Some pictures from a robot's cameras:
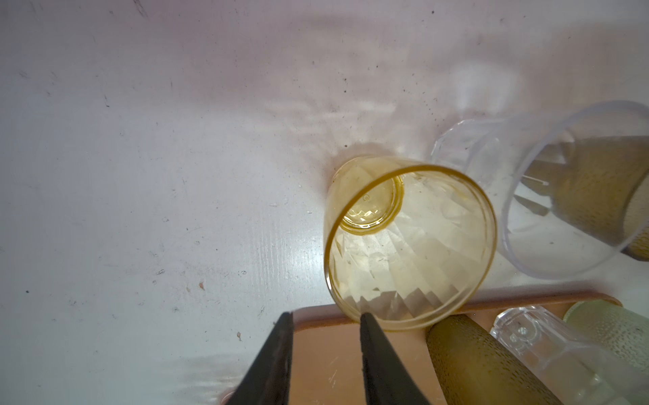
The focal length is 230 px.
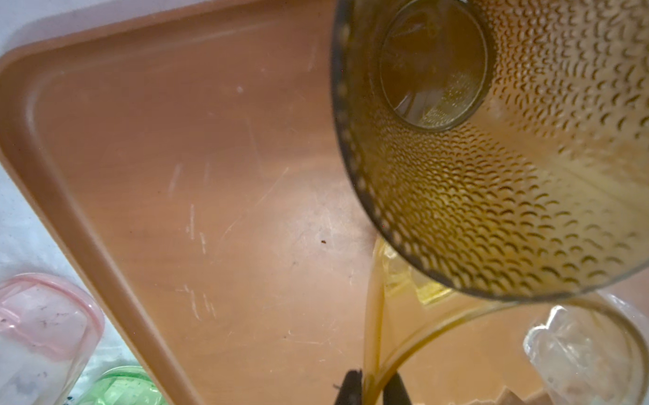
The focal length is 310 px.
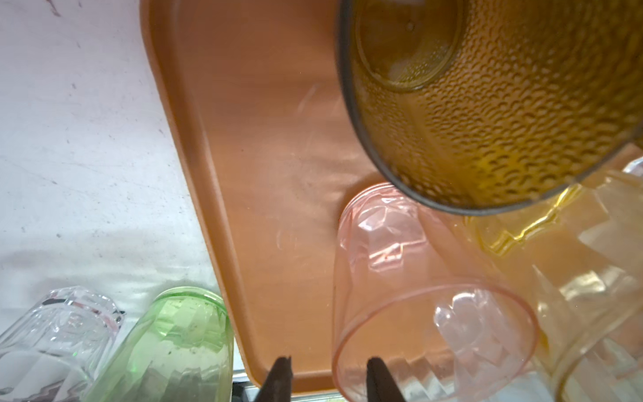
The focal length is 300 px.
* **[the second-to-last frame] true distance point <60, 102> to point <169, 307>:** 11 cm
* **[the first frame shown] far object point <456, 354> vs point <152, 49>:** point <456, 354>
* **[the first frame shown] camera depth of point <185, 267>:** 20 cm
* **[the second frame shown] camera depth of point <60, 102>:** 15 cm
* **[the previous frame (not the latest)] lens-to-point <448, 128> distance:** 13 cm
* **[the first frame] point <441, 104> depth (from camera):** 17 cm
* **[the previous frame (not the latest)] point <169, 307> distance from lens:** 19 cm
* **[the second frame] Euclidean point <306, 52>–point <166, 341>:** 18 cm
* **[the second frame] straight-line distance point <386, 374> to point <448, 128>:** 10 cm
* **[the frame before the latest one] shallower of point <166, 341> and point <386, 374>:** point <386, 374>
